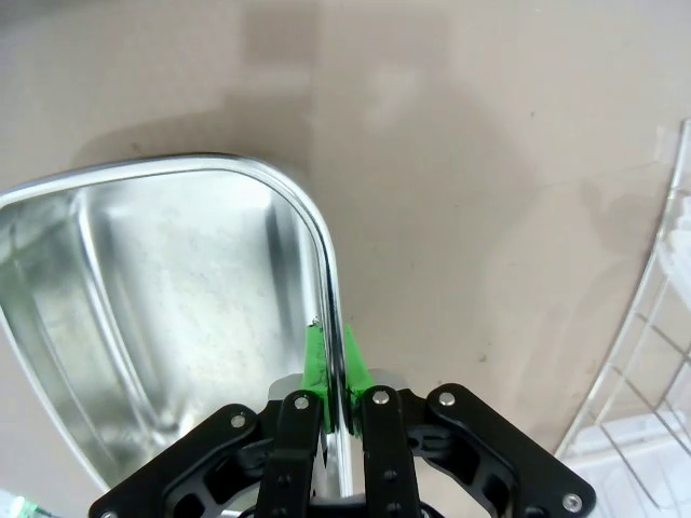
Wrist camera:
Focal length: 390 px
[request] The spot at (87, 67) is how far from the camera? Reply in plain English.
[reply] The spot at (87, 67) sits about 13.2 cm away.
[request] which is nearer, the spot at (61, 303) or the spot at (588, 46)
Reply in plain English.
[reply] The spot at (588, 46), by the look of it.
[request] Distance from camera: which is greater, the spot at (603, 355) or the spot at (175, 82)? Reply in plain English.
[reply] My answer is the spot at (603, 355).
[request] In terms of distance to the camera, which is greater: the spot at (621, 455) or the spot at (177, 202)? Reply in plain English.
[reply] I think the spot at (621, 455).
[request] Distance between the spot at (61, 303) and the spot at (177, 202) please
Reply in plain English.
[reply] Approximately 9.4 cm.
